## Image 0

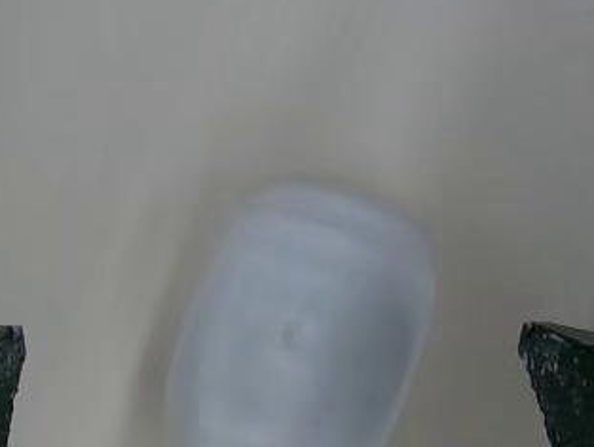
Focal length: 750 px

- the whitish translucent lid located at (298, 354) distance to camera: 13.5 cm.
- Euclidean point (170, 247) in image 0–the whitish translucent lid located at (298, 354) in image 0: 3.4 cm.
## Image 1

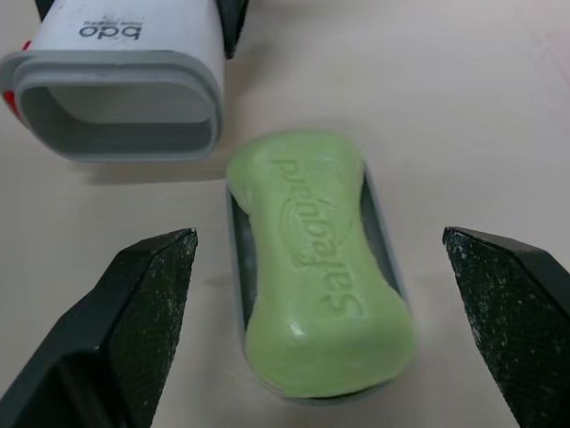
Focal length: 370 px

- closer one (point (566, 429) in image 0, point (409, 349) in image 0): Point (566, 429) in image 0.
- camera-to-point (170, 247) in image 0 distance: 14.6 cm.
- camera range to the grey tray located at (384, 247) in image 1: 13.4 cm.
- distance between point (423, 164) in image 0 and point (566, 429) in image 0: 7.1 cm.
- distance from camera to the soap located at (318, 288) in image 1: 10.0 cm.
